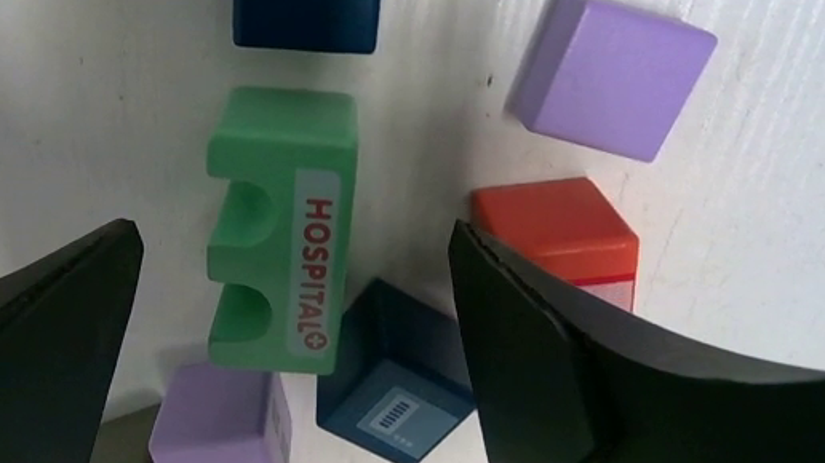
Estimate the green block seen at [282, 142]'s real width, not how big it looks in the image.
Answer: Approx. 2.9 cm.
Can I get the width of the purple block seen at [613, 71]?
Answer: Approx. 3.2 cm.
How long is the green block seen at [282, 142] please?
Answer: Approx. 6.4 cm.
